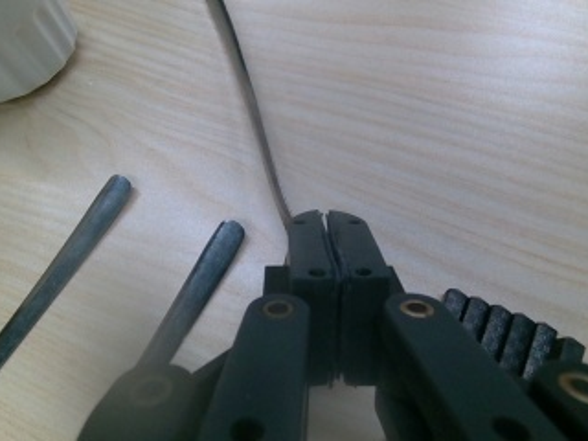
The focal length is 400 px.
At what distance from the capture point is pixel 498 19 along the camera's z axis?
0.571 feet

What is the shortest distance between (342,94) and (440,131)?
4.0 centimetres

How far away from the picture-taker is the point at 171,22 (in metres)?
0.180

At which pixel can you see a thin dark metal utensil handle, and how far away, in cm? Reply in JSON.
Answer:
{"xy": [256, 118], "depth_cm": 15.6}

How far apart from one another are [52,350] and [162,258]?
0.043 meters

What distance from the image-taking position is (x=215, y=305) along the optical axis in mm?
126

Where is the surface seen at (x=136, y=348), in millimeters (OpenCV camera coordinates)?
(-48, 39, 121)

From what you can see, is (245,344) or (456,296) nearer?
(245,344)

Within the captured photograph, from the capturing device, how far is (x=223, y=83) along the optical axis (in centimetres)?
16.4

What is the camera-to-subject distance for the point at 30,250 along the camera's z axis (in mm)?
136

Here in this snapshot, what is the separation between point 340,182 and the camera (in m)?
0.143

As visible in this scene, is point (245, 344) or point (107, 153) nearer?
point (245, 344)

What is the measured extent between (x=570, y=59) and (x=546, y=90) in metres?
0.021

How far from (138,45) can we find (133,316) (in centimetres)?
12.1

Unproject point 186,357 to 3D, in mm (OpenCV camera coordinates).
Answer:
(-32, 41, 120)

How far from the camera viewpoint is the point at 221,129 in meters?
0.154

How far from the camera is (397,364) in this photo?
66mm

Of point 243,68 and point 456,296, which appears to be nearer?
point 456,296
